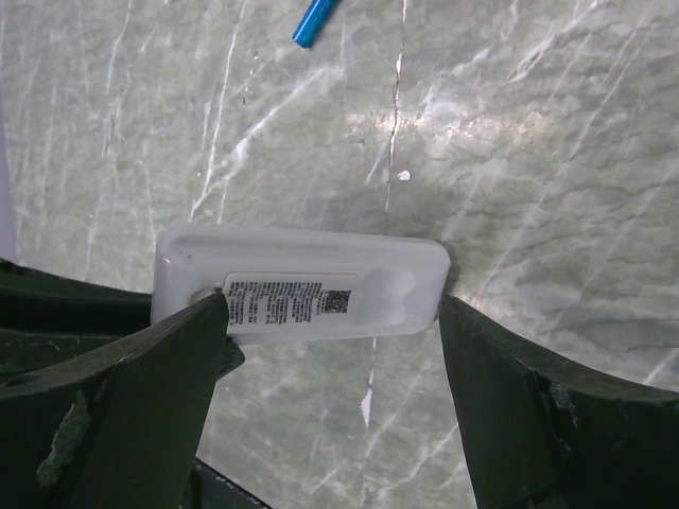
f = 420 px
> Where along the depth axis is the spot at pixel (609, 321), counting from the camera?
17.6 cm
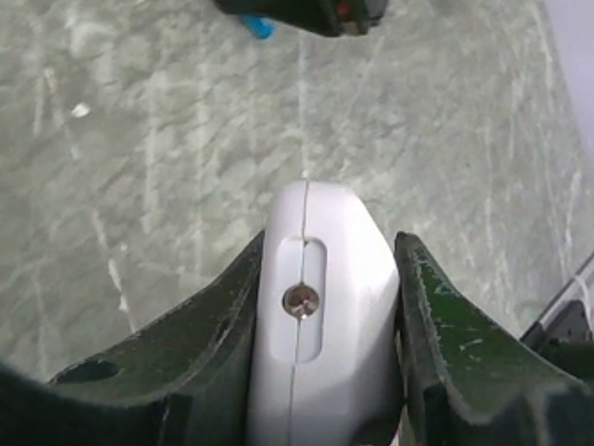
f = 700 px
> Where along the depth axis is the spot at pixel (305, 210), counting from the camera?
10.6 cm
